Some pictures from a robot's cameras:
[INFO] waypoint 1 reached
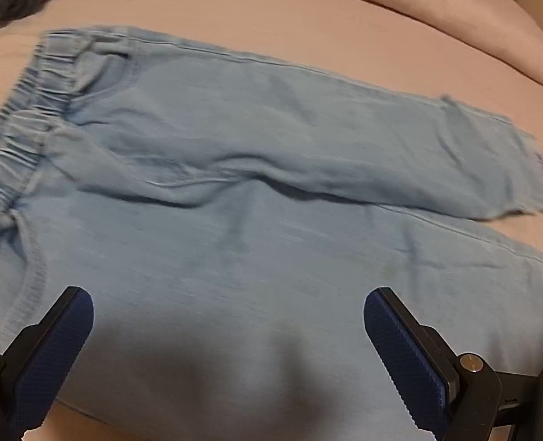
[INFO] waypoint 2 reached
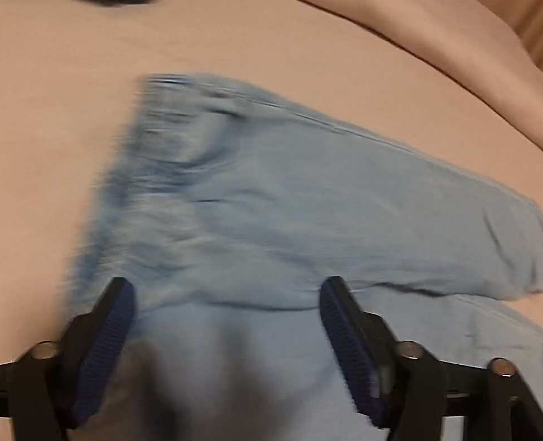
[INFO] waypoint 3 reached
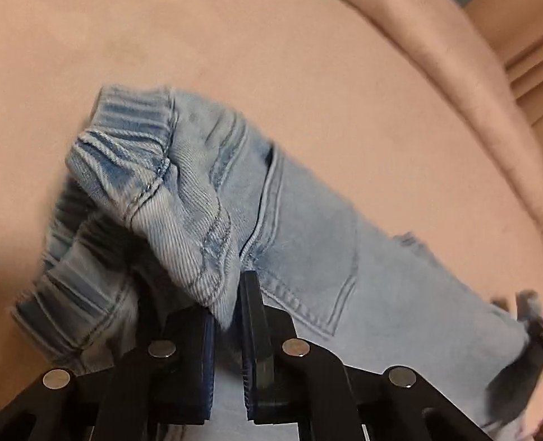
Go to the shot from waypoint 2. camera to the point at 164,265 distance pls 7.1 in.
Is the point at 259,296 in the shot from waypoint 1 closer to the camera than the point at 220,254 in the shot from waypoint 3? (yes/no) No.
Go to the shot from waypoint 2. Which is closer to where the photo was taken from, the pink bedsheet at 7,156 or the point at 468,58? The pink bedsheet at 7,156.
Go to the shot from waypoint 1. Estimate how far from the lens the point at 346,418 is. 6.4 in.
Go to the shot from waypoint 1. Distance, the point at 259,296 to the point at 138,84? 6.6 in.
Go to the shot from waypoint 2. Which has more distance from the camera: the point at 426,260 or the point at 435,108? The point at 435,108.
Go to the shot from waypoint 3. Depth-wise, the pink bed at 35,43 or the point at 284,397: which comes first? The point at 284,397.
